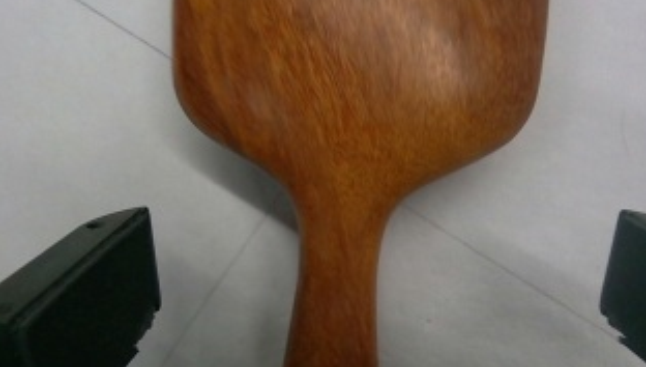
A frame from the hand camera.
- Tell which is farther away: the wooden paddle located at <355, 129> or the white table located at <23, 86>. Answer in a sentence.
- Out of the wooden paddle located at <355, 129> and the white table located at <23, 86>, the one further from the camera is the white table.
- Tell which is farther away: pixel <365, 19> or pixel <564, 204>. Answer in a sentence.
- Out of pixel <365, 19> and pixel <564, 204>, the one further from the camera is pixel <564, 204>.
- Tell which is farther away: pixel <425, 345> or pixel <38, 94>. Answer in a sentence.
- Out of pixel <425, 345> and pixel <38, 94>, the one further from the camera is pixel <38, 94>.
